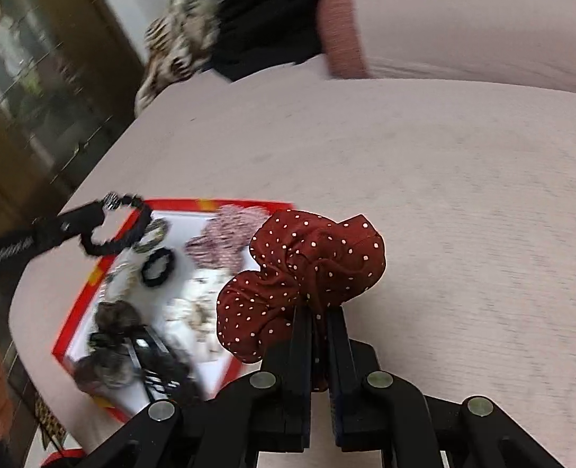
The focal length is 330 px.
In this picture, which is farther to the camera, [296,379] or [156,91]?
[156,91]

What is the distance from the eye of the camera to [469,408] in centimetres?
6.0

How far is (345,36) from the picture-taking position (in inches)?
19.80

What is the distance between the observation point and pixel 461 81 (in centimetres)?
42.7

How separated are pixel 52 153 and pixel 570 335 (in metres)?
1.32

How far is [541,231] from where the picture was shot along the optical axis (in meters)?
0.24

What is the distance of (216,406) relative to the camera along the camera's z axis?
2.73 inches

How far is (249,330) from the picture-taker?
0.429ft

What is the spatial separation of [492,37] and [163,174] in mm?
598

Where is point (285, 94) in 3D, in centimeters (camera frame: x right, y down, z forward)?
(-0.7, -25.8, 56.4)

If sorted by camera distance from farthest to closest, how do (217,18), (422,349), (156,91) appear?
(156,91)
(217,18)
(422,349)

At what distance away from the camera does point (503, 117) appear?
1.115 ft

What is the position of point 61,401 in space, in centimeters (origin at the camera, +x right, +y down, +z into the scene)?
(-30.9, 22.2, 31.4)

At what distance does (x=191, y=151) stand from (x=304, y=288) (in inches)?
19.32

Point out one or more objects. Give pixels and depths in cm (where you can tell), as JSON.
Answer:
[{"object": "pink quilted bed", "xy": [530, 236], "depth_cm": 23.9}, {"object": "pink bolster", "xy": [504, 40], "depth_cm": 35.6}, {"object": "tray", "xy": [78, 326], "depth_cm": 35.8}, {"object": "hair tie", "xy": [123, 231]}, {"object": "dark red polka-dot scrunchie", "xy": [308, 273], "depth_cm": 12.4}]

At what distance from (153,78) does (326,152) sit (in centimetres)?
68.9

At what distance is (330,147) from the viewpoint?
41.7 cm

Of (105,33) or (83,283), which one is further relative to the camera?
(105,33)
